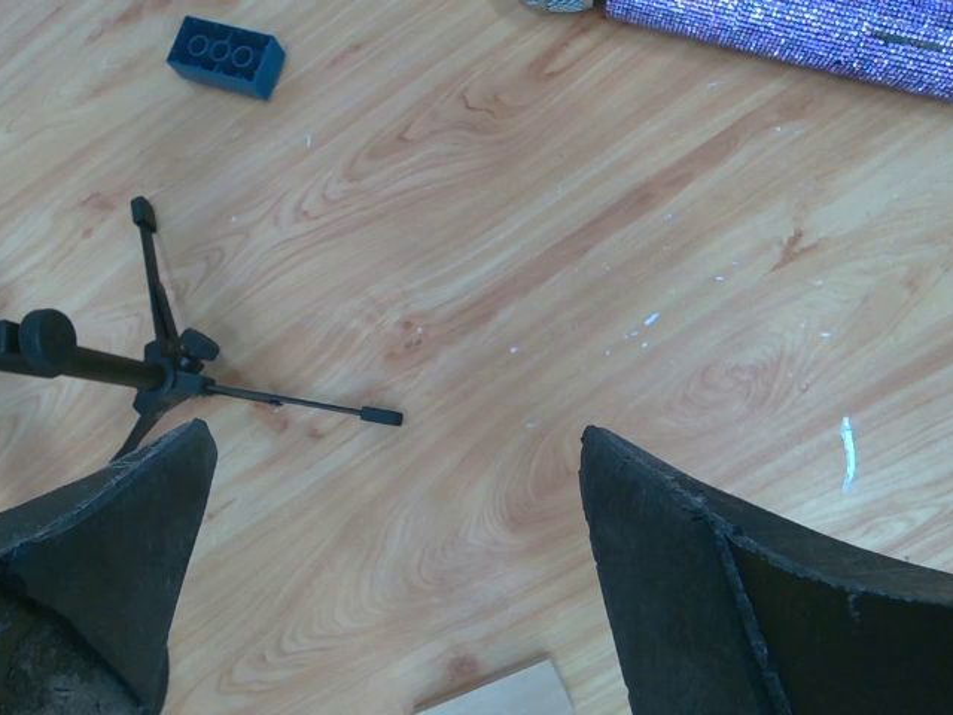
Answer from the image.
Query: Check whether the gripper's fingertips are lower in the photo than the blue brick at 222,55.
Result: Yes.
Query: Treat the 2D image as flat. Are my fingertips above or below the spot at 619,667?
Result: The fingertips appear above the spot at 619,667 in the 2D image.
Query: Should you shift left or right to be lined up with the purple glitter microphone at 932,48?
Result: right
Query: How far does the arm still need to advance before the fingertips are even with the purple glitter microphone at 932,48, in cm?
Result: 20.5 centimetres from the fingertips.
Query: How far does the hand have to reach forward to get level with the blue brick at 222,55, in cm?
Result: About 30.9 centimetres, forward only.
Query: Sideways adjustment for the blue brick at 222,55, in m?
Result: Estimate: 0.107 metres left.
